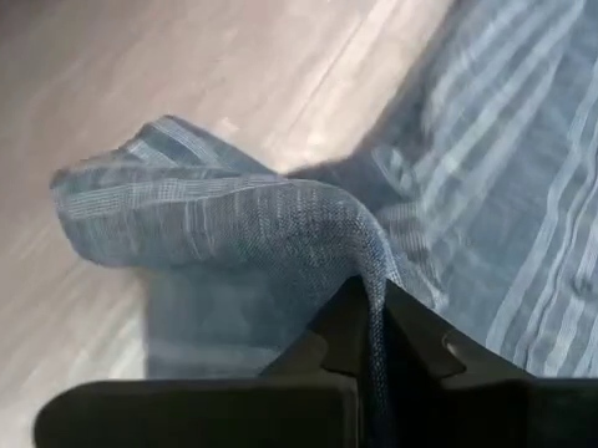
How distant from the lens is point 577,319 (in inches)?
8.23

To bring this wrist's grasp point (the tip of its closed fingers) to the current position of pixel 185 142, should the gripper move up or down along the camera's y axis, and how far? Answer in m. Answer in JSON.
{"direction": "up", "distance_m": 0.063}

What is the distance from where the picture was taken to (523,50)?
273mm

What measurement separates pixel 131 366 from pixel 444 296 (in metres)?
0.152

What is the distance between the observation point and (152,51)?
9.24 inches

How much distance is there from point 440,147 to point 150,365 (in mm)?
191

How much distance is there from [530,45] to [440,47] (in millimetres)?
72

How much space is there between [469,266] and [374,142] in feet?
0.289

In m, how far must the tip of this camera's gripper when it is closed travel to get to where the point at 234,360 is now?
0.099

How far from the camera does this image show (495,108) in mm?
252

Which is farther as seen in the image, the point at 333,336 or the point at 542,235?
the point at 542,235

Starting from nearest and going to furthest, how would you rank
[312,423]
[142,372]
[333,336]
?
[312,423], [333,336], [142,372]

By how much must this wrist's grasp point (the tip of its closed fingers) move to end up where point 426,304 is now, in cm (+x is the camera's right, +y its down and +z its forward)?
(4.7, 2.1, 9.3)

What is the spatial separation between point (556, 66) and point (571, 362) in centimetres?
20.3

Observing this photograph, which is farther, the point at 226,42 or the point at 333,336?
the point at 226,42

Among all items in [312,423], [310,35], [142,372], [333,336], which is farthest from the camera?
[310,35]

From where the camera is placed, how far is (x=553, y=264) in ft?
0.718

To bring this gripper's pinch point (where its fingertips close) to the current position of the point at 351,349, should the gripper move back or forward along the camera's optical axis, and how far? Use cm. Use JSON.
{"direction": "back", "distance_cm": 4.2}

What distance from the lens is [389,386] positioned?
0.271 ft

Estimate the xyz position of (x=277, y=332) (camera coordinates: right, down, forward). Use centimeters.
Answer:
(-0.9, 4.9, 18.2)

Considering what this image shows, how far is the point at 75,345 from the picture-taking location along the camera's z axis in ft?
0.588

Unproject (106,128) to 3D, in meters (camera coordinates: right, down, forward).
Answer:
(-0.099, -0.049, 0.215)

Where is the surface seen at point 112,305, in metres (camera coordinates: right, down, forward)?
(-0.083, 0.037, 0.187)

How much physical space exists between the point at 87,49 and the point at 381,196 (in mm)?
180

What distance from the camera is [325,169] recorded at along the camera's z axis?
0.733ft

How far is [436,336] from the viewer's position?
69mm
